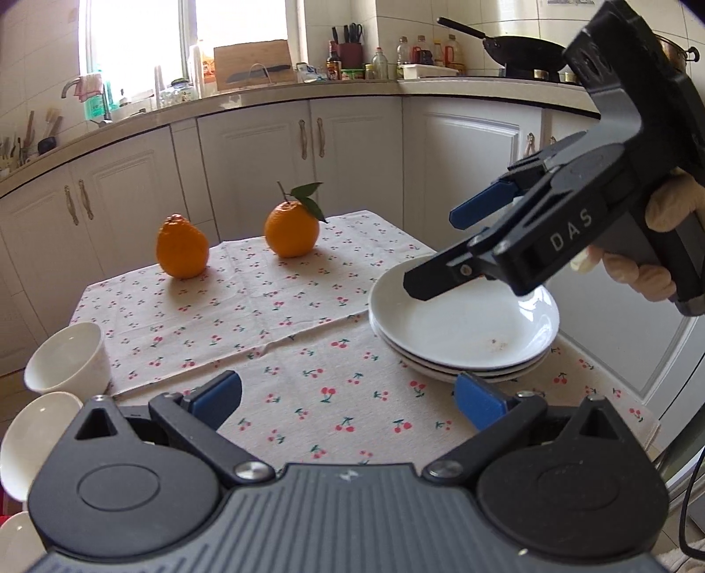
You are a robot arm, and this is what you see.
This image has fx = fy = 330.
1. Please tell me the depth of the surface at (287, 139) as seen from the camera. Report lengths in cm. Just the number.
101.4
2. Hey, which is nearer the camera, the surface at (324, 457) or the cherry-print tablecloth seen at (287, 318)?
surface at (324, 457)
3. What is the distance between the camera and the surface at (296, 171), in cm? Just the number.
109.0
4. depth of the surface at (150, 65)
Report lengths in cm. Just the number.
103.0
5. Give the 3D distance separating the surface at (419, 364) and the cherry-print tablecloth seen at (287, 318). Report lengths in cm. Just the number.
17.0
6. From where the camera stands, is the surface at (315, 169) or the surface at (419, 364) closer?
surface at (419, 364)
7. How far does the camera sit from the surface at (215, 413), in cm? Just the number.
10.5
